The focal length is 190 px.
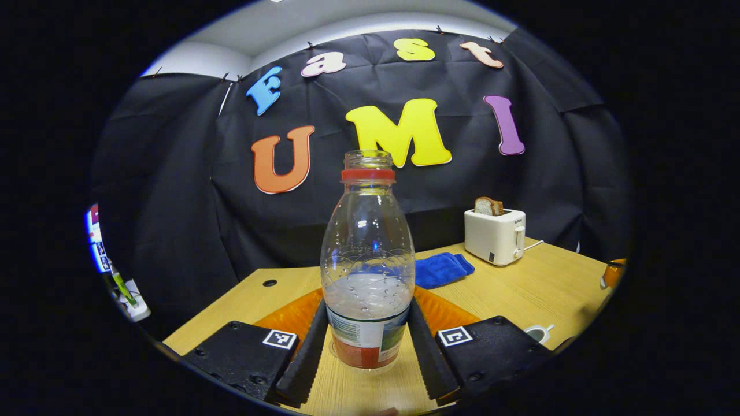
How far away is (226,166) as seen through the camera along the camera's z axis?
612 millimetres

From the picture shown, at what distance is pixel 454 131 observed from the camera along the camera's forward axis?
0.52 m

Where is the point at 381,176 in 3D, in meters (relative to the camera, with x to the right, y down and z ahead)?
(0.006, -0.020, 0.095)

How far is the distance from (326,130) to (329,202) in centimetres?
30.0

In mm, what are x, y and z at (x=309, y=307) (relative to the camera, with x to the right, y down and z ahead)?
(-41, 75, 104)

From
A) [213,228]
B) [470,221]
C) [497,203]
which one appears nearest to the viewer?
[497,203]

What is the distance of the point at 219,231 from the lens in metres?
0.61

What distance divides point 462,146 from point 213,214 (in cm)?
104.3

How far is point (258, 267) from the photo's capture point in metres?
0.67

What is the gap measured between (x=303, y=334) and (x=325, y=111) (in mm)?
733

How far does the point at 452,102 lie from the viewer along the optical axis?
1.664ft

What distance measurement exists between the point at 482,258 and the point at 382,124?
0.58 meters

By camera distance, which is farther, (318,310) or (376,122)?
(376,122)

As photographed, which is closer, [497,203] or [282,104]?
[497,203]

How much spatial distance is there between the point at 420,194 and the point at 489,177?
266mm

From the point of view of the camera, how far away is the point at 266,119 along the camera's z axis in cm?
62.1

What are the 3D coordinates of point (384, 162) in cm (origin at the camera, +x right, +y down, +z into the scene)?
(0.9, -3.0, 9.8)

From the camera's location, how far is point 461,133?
0.52 metres

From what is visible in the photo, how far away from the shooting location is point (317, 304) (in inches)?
4.28

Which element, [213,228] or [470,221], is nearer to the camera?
[470,221]

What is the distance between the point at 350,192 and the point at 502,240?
1.464ft

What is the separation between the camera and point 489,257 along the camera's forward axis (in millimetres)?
412

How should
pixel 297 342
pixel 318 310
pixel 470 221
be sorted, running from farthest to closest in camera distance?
pixel 470 221 > pixel 318 310 > pixel 297 342
